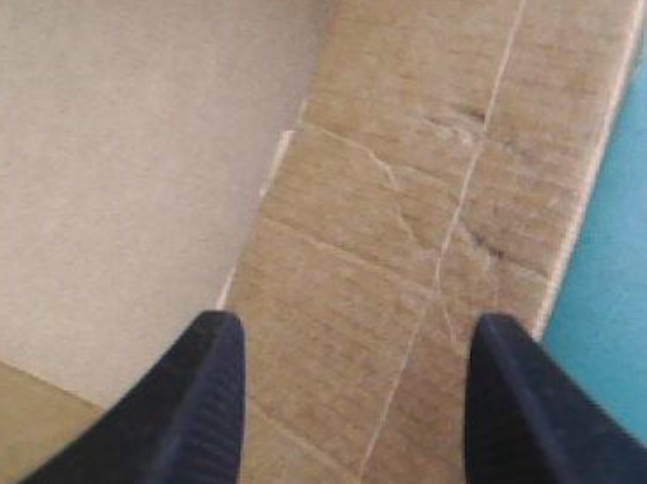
- Between the point at [600, 45] and the point at [612, 354], which is further from where the shot was taken?
(A) the point at [612, 354]
(B) the point at [600, 45]
- (A) the point at [612, 354]
- Which is the far one, the point at [529, 135] or the point at [234, 463]?
(A) the point at [234, 463]
(B) the point at [529, 135]
- (B) the point at [529, 135]
- Can you tell how far the point at [509, 278] is from the camera?
(A) 0.41 m
(B) 0.90 m
(C) 0.19 m
- (C) 0.19 m
